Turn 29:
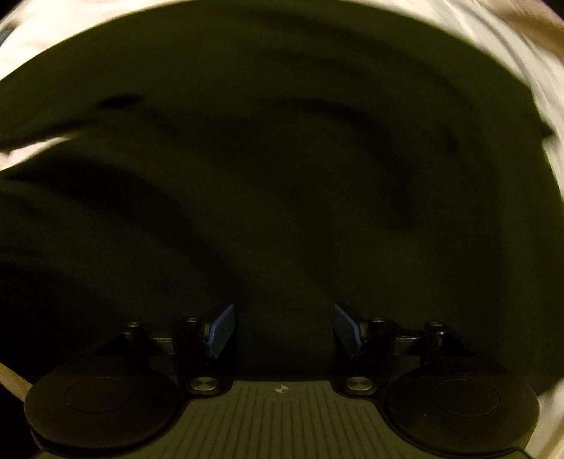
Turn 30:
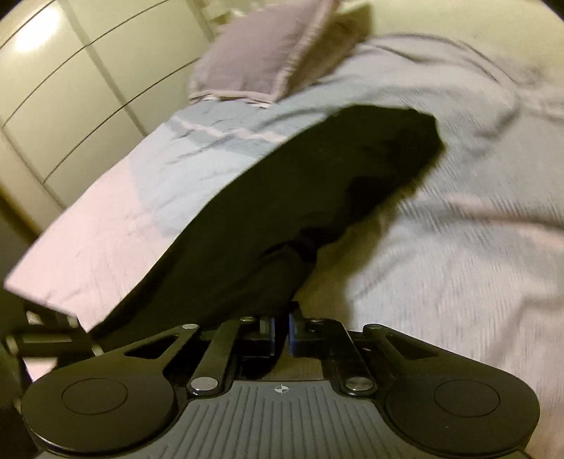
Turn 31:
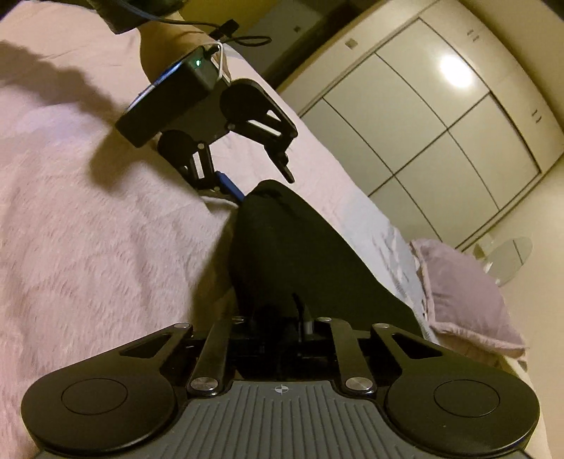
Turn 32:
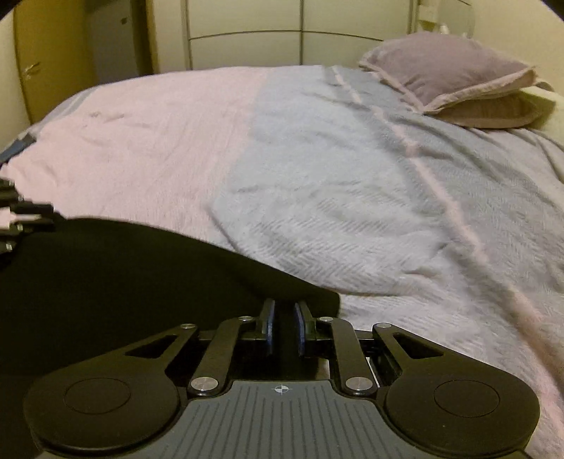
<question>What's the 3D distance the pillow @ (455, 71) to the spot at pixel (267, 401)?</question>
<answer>78.8 centimetres</answer>
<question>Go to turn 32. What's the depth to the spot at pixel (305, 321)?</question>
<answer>10.4 centimetres</answer>
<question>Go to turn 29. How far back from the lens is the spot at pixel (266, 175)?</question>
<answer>12.2 centimetres</answer>
